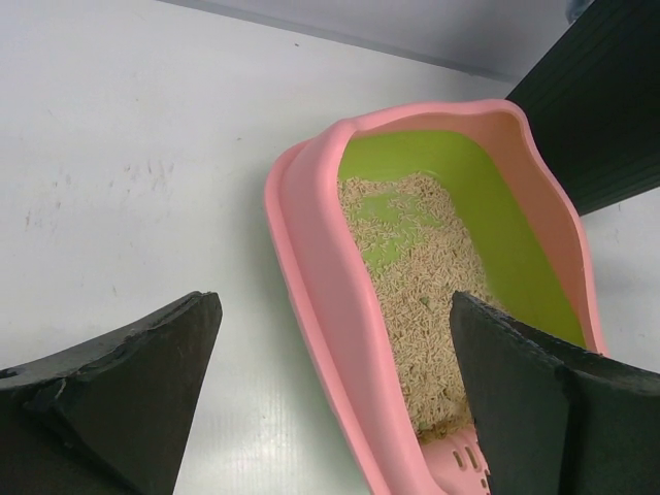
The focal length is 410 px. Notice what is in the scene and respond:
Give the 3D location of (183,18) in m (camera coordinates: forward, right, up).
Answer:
(0.469, -0.173, 0.274)

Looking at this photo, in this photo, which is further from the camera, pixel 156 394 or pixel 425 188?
pixel 425 188

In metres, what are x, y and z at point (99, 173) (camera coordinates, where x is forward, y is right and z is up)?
(0.380, -0.219, 0.074)

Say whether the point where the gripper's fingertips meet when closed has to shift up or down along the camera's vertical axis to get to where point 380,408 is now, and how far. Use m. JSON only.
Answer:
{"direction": "down", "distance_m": 0.089}

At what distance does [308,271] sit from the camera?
31.1 centimetres

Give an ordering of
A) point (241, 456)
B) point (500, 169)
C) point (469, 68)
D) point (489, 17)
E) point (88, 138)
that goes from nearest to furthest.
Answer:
1. point (241, 456)
2. point (88, 138)
3. point (500, 169)
4. point (489, 17)
5. point (469, 68)

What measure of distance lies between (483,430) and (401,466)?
185 mm

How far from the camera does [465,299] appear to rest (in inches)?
5.21

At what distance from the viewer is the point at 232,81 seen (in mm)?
463

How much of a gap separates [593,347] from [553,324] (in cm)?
4.5

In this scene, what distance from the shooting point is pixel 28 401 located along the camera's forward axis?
61 millimetres

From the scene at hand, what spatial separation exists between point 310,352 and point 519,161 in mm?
272

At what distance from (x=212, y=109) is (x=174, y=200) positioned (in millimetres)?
118

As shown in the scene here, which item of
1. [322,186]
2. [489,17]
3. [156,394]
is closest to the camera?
[156,394]

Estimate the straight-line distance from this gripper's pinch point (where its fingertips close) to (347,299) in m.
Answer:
0.132

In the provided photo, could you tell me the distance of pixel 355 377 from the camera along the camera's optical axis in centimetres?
28.6

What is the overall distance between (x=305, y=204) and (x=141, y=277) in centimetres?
17.4

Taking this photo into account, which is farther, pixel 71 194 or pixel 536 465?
pixel 71 194

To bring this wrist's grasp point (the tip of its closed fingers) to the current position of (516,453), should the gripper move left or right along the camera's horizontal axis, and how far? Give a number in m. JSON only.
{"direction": "right", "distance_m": 0.043}

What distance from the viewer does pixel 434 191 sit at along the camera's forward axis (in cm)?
49.4

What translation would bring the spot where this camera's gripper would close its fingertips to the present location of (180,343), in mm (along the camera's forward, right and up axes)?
(-31, -44, -9)

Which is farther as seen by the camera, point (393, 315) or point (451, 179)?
point (451, 179)

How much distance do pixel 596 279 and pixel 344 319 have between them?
44.5cm

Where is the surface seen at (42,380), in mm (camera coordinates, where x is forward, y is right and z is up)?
(66, -47, -21)

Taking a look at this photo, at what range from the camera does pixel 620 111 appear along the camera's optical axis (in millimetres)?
376

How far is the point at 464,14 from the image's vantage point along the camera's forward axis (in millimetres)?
538

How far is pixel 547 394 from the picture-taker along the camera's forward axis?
0.079 m
